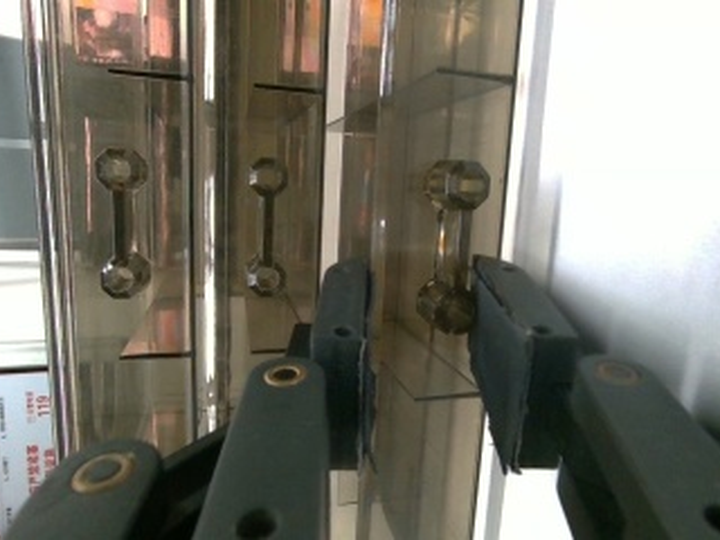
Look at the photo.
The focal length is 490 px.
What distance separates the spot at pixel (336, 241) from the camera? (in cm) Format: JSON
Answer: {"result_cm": 11.4}
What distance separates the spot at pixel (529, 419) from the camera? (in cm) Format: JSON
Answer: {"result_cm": 7.1}
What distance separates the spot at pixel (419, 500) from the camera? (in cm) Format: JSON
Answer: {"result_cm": 10.0}
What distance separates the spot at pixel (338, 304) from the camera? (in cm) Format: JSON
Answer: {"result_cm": 8.3}
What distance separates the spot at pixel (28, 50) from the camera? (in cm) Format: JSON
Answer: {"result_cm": 11.0}
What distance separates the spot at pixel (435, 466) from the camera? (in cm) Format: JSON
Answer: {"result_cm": 10.0}
